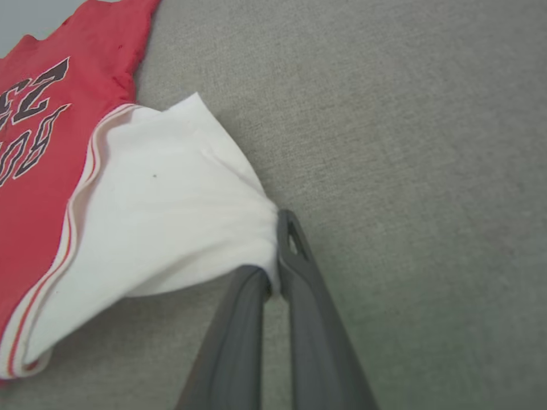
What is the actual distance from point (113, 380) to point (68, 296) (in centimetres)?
4.8

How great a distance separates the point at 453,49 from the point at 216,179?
152 mm

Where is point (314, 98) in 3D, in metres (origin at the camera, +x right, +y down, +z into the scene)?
(0.024, -0.063, 0.163)

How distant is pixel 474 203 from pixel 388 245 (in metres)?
0.041

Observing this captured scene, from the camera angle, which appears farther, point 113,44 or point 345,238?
point 113,44

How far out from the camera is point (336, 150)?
0.479 ft

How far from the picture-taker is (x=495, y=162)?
0.122 metres

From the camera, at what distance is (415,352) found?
10.8 centimetres

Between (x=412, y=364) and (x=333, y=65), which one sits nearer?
(x=412, y=364)

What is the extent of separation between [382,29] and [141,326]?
0.738 ft

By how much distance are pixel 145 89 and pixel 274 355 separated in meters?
0.202

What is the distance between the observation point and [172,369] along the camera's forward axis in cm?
13.2

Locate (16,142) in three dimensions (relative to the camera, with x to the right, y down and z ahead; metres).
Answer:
(-0.213, -0.052, 0.222)

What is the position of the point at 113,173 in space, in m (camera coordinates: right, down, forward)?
(-0.098, -0.019, 0.168)

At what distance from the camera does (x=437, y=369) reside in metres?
0.103

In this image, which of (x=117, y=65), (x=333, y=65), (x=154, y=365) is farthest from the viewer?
(x=117, y=65)

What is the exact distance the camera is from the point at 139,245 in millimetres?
138

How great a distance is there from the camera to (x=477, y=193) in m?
0.120

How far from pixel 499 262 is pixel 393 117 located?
8.3cm

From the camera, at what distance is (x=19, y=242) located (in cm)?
17.4

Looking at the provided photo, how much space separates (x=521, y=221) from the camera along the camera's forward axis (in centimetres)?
11.1

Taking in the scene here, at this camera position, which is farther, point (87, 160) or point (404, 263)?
point (87, 160)

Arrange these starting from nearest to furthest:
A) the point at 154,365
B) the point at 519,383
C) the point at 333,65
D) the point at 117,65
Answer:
1. the point at 519,383
2. the point at 154,365
3. the point at 333,65
4. the point at 117,65
